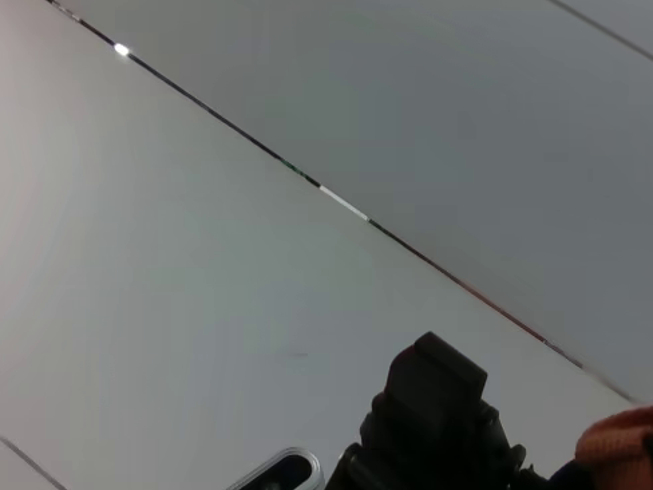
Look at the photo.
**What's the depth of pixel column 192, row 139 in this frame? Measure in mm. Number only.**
897

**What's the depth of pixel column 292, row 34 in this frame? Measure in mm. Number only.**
707

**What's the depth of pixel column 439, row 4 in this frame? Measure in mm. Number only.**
573

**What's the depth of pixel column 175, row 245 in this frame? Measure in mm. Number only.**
852

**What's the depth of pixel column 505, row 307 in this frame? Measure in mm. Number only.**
808

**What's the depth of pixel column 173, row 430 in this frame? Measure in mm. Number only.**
782

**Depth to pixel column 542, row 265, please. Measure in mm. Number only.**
721

